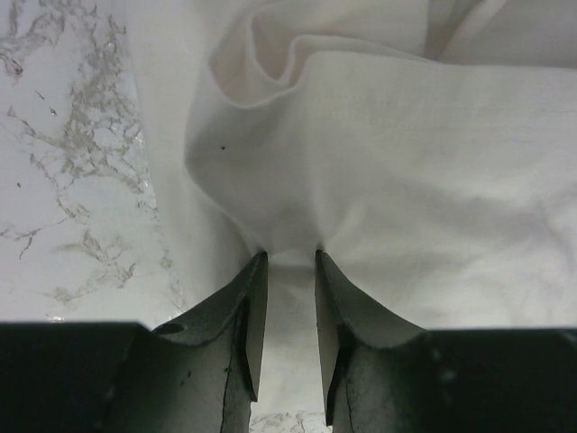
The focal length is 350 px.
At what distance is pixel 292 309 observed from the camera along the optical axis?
0.17 meters

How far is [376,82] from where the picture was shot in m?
0.13

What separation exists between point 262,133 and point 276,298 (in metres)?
0.07

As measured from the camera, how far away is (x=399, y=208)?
0.15m

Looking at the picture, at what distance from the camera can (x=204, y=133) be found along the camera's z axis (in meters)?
0.13

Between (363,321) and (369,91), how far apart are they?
0.09 metres

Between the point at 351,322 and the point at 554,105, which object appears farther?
the point at 554,105

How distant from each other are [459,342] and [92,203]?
0.453ft

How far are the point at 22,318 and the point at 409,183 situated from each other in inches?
6.90

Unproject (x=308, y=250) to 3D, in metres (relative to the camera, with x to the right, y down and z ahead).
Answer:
(0.007, 0.014, 0.153)

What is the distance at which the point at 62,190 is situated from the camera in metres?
0.13

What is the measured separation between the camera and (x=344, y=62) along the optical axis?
0.12 metres

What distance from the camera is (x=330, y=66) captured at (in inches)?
4.85

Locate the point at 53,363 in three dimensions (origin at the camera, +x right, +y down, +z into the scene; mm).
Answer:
(-22, 13, 32)

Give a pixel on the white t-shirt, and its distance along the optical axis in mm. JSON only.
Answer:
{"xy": [406, 162], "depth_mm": 140}

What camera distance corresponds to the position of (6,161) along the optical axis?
0.404 feet

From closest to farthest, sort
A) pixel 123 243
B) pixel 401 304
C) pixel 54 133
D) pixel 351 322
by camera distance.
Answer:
pixel 351 322 → pixel 54 133 → pixel 123 243 → pixel 401 304

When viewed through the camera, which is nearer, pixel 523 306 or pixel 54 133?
pixel 54 133
